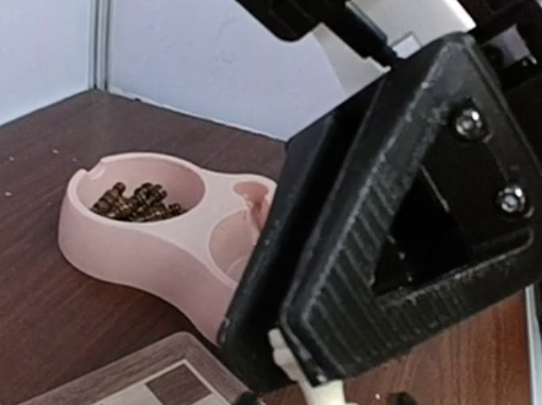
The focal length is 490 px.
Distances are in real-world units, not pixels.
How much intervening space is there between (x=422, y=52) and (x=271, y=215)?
0.176 feet

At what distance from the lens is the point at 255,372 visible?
89 millimetres

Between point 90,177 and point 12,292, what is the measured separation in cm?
14.3

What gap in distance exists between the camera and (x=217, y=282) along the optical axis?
0.35 metres

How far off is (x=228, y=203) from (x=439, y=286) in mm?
352

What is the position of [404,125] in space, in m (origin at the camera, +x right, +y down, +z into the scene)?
(0.027, -0.016, 0.096)

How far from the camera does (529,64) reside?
0.11m

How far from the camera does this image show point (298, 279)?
0.08 m

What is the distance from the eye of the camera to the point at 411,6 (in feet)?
0.44

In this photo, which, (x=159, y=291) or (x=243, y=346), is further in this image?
(x=159, y=291)

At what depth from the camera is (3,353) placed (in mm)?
312

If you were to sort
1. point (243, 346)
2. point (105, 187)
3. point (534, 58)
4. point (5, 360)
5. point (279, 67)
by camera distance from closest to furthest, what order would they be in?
point (243, 346), point (534, 58), point (5, 360), point (105, 187), point (279, 67)

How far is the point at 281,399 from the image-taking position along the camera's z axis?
31.7cm

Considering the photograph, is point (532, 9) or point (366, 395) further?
point (366, 395)

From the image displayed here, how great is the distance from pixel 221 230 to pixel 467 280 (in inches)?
12.83

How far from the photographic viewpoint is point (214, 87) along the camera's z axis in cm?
77.6

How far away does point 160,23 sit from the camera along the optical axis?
0.77 m

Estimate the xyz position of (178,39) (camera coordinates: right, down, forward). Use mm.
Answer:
(-157, -264, 765)

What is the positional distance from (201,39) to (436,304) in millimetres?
732

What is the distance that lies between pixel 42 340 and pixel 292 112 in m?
0.52

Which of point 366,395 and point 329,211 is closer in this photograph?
point 329,211

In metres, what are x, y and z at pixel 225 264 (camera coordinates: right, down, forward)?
(-0.038, 0.052, 0.408)

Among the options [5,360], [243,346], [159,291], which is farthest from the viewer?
[159,291]
